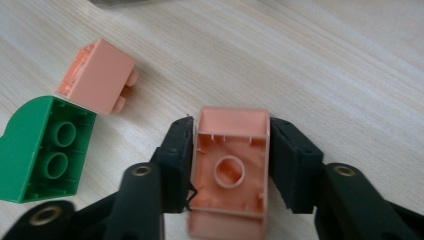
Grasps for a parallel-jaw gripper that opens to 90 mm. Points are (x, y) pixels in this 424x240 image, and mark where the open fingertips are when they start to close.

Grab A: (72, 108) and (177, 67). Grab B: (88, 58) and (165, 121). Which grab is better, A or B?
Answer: B

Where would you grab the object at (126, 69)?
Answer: [[114, 133], [143, 56]]

